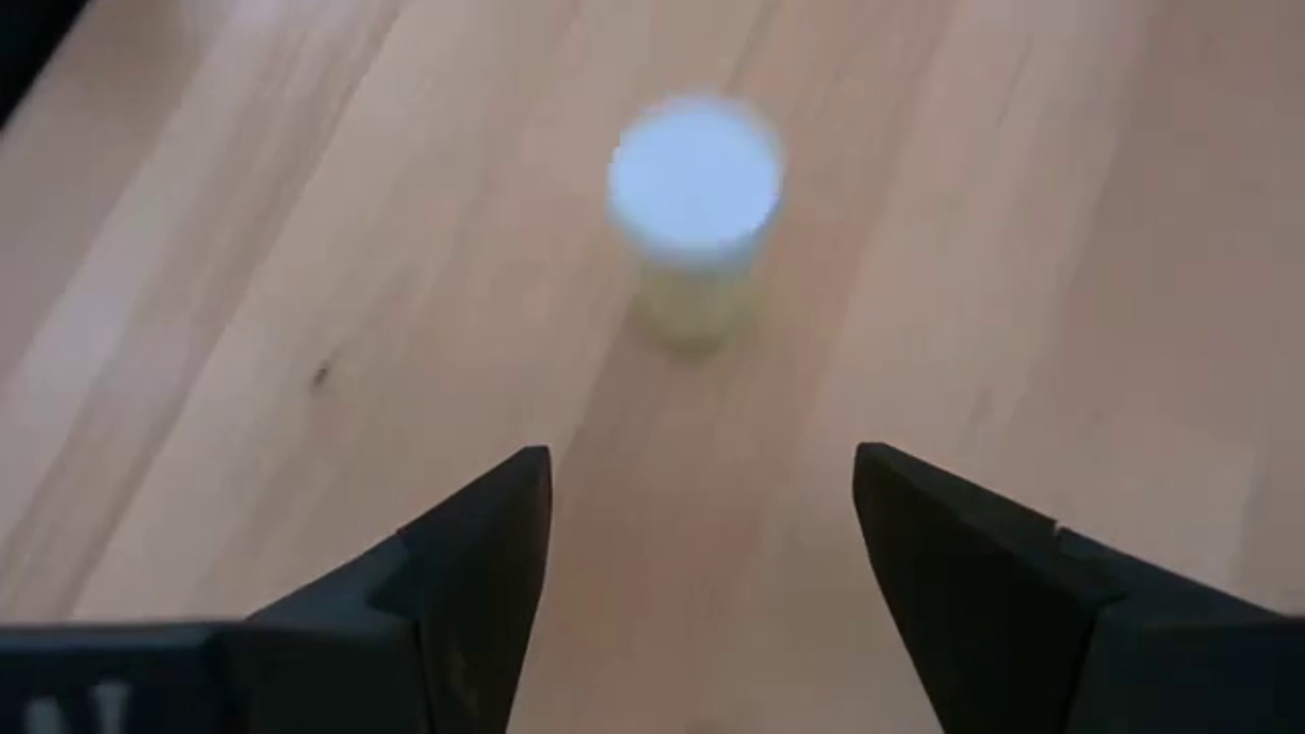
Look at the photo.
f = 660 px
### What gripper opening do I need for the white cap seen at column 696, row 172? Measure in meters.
I'd estimate 0.024 m.

